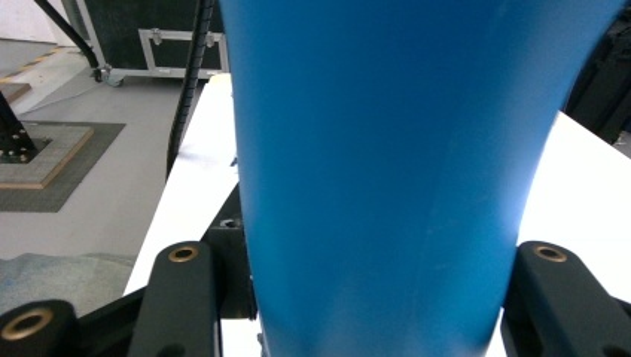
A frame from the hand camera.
Query: Quick one: the point at <162, 127> nearer the lens than the point at <591, 298>? Reply YES or NO.
Result: NO
Query: Based on this photo, what's the distance between the point at <46, 149> and the point at <84, 174>?
Result: The estimated distance from the point at <84, 174> to the point at <46, 149> is 0.9 feet.
Query: i need the depth for the point at <612, 130>
Result: Seen from the camera, the point at <612, 130> lies at a depth of 5.6 feet.
Query: If I'm looking through this camera, how far away is the point at <527, 278>?
Result: The camera is separated from the point at <527, 278> by 0.2 feet.
Query: which one closer to camera, the point at <243, 201> or the point at <46, 149>?
Result: Comparing how far the point at <243, 201> and the point at <46, 149> are from the camera, the nearer is the point at <243, 201>.
